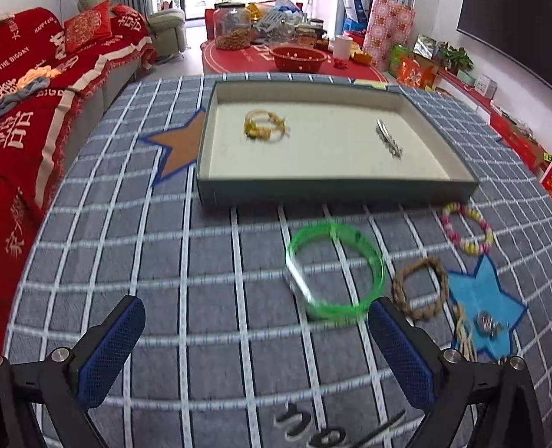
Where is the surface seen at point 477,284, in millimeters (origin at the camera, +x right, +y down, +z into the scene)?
(185, 55, 190)

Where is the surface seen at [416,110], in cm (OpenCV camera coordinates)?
(21.1, -16.5, 33.2)

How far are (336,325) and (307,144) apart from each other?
7.70 inches

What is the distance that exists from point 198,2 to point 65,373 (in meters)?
4.92

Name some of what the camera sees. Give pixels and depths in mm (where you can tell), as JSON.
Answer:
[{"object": "brown bead bracelet", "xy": [421, 289]}, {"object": "yellow bracelet", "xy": [265, 127]}, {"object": "silver hair clip", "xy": [388, 138], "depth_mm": 303}, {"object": "shallow tray", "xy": [331, 187], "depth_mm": 214}, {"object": "green bangle", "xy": [335, 271]}, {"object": "round red table", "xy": [238, 60], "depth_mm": 841}]

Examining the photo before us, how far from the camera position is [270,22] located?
0.99 m

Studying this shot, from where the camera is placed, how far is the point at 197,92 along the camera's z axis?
1.242ft

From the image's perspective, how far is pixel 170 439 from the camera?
0.11m

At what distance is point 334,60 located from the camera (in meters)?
0.85

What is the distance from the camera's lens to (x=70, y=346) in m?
0.14

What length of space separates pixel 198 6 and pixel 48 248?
4.79 meters

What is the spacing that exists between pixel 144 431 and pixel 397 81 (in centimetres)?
274.1

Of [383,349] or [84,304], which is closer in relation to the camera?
[383,349]

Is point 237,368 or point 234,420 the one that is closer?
point 234,420

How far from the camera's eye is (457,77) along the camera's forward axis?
1.64m

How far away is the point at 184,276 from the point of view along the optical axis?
0.18 meters

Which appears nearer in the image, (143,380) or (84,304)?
(143,380)

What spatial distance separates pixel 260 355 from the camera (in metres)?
0.15
